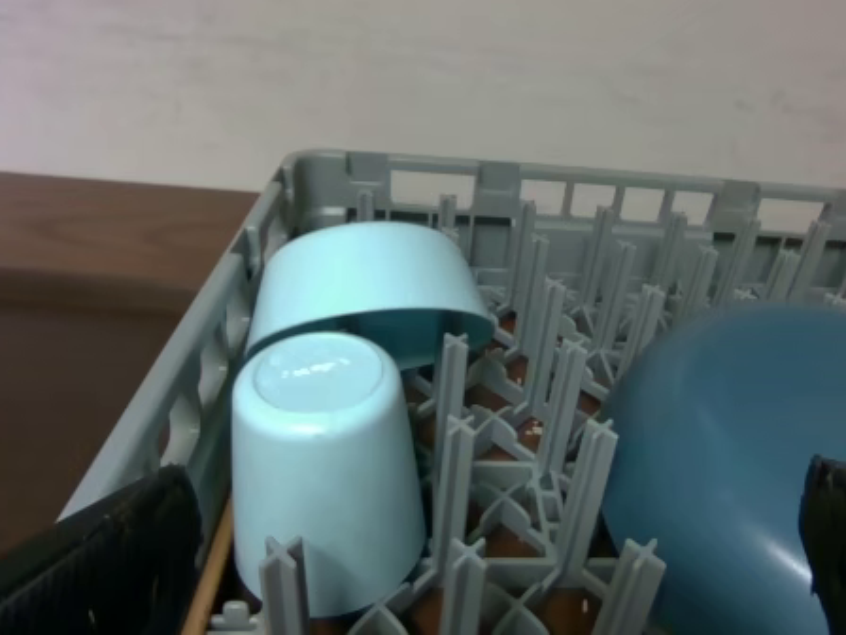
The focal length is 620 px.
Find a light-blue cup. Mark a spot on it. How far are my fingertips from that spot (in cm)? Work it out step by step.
Where the fingertips would meet: at (483, 517), depth ≈ 9.5 cm
Light-blue cup: at (371, 278), depth ≈ 25.4 cm
Ahead = object depth - fingertip depth = 25.4 - 9.5 = 15.9 cm
Right of the fingertips ≈ -4.7 cm
Down from the fingertips ≈ -4.0 cm
Total distance = sqrt(ahead^2 + right^2 + down^2) = sqrt(15.9^2 + (-4.7)^2 + (-4.0)^2) = 17.1 cm
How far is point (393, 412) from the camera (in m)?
0.208
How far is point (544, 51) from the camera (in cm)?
55.1
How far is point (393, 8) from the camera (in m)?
0.530
